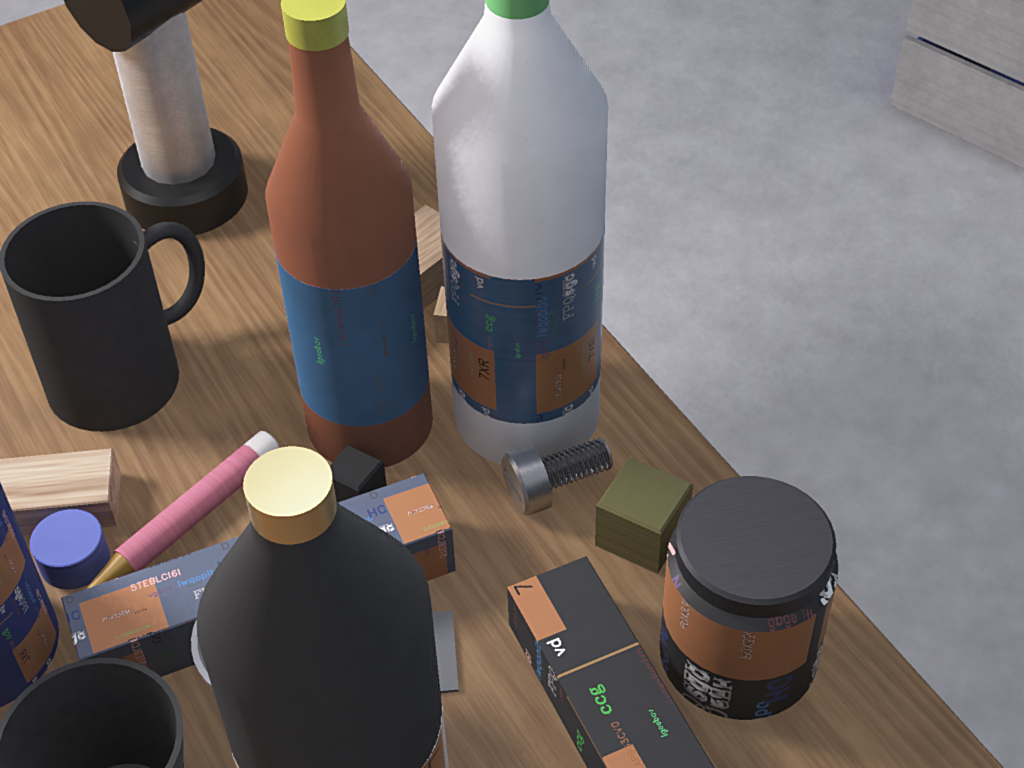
A grasp on the jar at (747, 597) requires a jaw opening of about 3 inches.
The longest side of the jar at (747, 597) is approximately 5 inches.
Judging by eye, the cylinder at (69, 549) is 35 inches from the camera.
